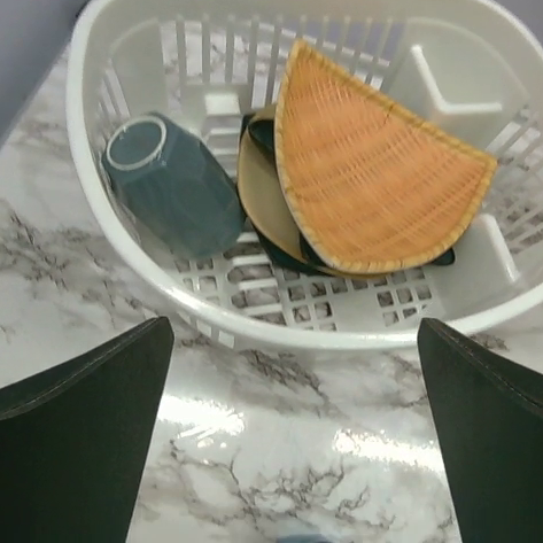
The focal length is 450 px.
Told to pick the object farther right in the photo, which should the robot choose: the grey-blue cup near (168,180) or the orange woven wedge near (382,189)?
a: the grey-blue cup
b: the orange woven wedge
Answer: b
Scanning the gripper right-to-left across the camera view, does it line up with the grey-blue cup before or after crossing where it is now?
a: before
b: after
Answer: b
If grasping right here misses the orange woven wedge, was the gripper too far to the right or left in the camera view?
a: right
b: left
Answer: b
